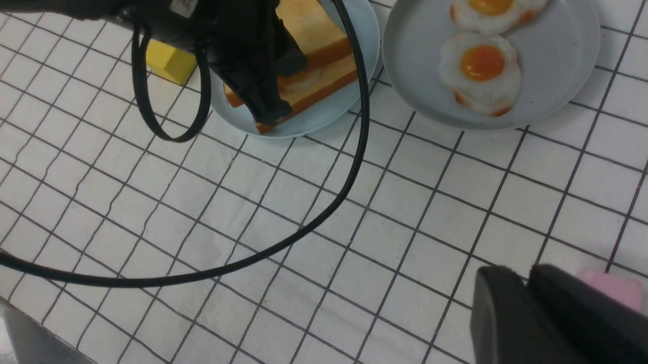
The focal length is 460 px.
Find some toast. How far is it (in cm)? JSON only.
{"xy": [329, 72], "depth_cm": 44.3}
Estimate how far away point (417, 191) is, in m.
0.410
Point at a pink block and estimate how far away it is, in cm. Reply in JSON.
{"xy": [621, 288], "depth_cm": 31.9}
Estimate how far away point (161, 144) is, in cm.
48.5
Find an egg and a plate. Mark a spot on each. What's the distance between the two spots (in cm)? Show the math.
Egg: pixel (480, 72), depth ≈ 41.9 cm
Plate: pixel (554, 42), depth ≈ 42.1 cm
Difference in the image plane ≈ 7.4 cm
Depth difference = 42.1 - 41.9 = 0.2 cm
Total distance = sqrt(difference in the image plane^2 + depth difference^2) = sqrt(7.4^2 + 0.2^2) = 7.4 cm
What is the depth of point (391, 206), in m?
0.412
